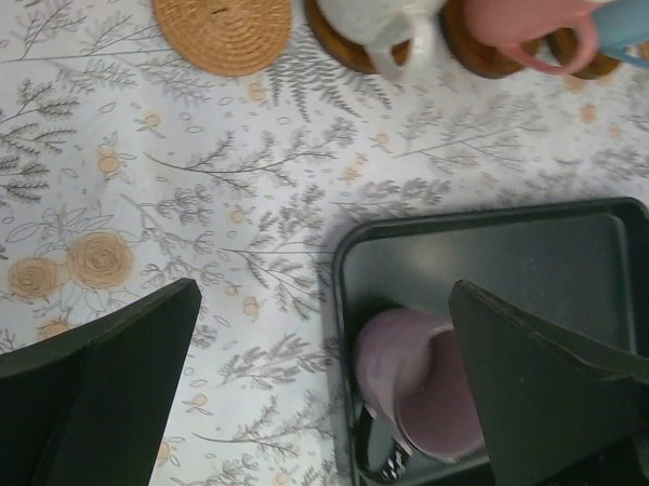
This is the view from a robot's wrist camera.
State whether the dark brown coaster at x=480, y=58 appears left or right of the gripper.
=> Looks like right.
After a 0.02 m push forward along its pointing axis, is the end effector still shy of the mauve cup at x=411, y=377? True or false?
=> true
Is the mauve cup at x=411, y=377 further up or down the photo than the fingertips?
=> The mauve cup at x=411, y=377 is further down in the photo.
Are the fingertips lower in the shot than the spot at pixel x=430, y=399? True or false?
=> False.
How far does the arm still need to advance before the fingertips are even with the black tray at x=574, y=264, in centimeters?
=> Estimated 15.8 cm.
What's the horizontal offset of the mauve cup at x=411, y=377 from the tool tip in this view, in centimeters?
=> 6.9 cm right.
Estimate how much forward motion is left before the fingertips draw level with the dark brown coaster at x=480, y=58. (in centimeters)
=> 27.2 cm from the fingertips.
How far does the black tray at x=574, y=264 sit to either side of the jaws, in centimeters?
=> Close to 24.2 cm right.
